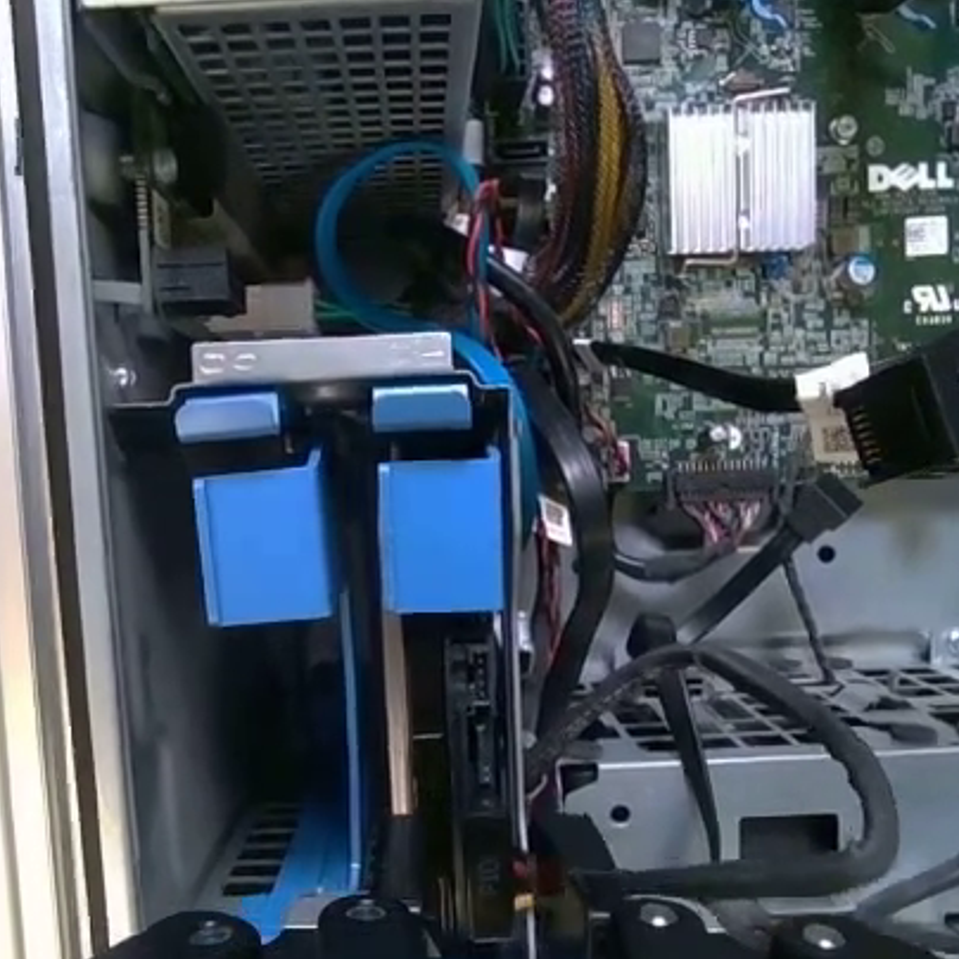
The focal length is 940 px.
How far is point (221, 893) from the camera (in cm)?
21.2
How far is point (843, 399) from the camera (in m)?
0.128
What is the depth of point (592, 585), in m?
0.197
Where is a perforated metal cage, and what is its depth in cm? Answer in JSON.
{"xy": [321, 74], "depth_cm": 16.9}
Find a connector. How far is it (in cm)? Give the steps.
Pixel: (912, 414)
Opposite edges: (887, 367), (932, 469)
Size in pixels = √((932 − 887)² + (469 − 367)²) = 111 px
Physical size ≈ 1.4 cm
Distance from the camera = focal length × physical size / size in pixels = 940 × 1.4 / 111 = 11.9 cm
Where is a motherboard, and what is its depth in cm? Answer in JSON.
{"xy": [922, 245], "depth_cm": 28.5}
